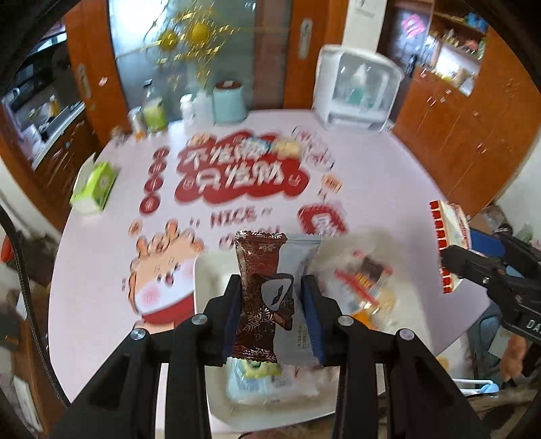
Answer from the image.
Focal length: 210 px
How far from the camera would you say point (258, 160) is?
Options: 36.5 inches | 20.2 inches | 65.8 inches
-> 20.2 inches
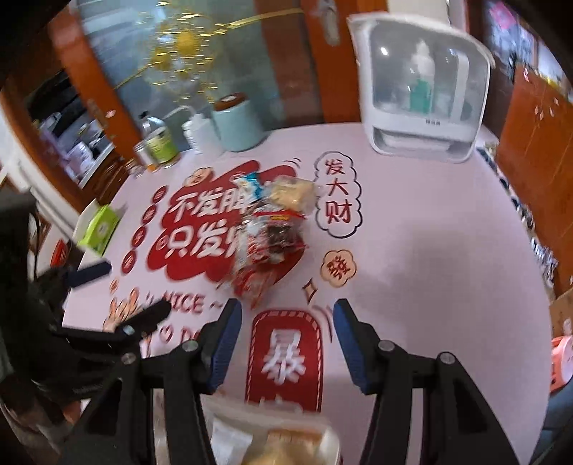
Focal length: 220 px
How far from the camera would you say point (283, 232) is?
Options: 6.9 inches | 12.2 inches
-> 12.2 inches
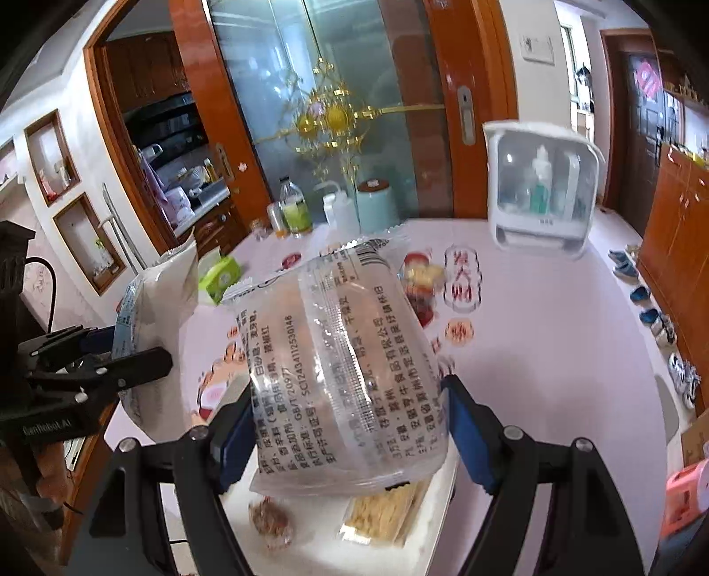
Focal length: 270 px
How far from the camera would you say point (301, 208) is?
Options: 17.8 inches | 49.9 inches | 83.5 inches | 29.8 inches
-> 29.8 inches
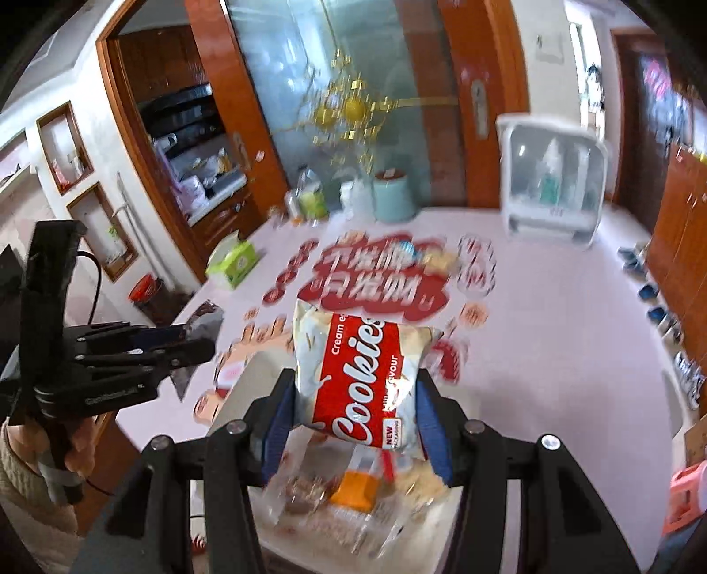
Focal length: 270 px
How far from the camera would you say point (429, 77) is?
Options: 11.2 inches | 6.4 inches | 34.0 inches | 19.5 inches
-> 19.5 inches
